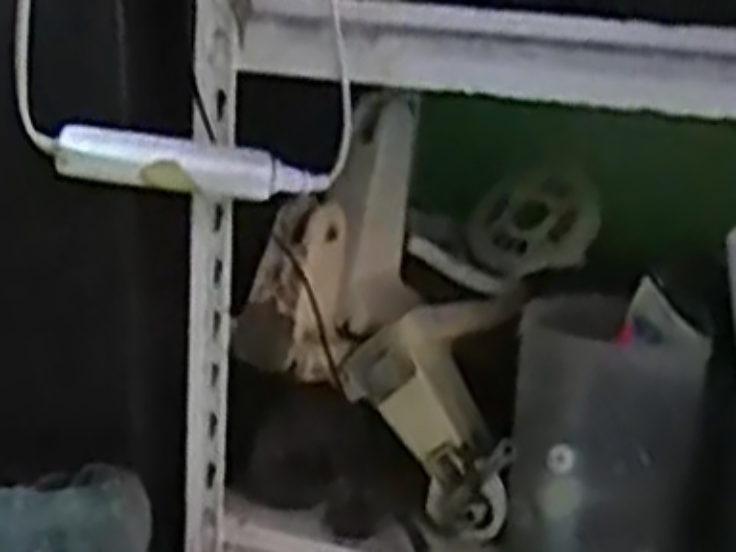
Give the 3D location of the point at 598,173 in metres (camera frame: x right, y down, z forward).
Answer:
(0.196, -0.087, 1.098)

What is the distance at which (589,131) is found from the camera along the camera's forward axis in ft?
3.59

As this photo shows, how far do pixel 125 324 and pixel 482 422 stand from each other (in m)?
0.28

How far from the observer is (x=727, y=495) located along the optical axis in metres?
0.86

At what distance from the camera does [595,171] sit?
1101 millimetres

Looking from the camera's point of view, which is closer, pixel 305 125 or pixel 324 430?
pixel 305 125

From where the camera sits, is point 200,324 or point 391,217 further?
point 391,217

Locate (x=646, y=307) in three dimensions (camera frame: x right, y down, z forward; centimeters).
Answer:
(19.2, 2.2, 88.5)

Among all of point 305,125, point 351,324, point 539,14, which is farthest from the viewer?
point 351,324

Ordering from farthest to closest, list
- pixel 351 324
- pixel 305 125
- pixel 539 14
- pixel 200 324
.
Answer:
pixel 351 324
pixel 200 324
pixel 305 125
pixel 539 14

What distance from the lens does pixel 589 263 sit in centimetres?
110.6

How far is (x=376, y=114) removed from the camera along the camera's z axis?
1.03 meters

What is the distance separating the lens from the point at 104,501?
0.86 metres

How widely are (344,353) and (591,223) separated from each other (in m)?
0.26

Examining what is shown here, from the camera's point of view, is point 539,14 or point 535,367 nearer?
point 539,14

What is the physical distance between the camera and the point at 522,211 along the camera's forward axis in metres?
1.16

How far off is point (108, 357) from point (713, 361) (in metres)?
0.44

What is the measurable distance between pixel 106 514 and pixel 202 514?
0.09m

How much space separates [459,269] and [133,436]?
0.31 metres

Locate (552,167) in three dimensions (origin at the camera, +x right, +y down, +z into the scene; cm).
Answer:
(16.5, -9.6, 115.3)

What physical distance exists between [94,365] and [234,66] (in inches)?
10.46

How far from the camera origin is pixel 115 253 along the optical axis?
87.4 centimetres

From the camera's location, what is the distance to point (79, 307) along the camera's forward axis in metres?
0.92
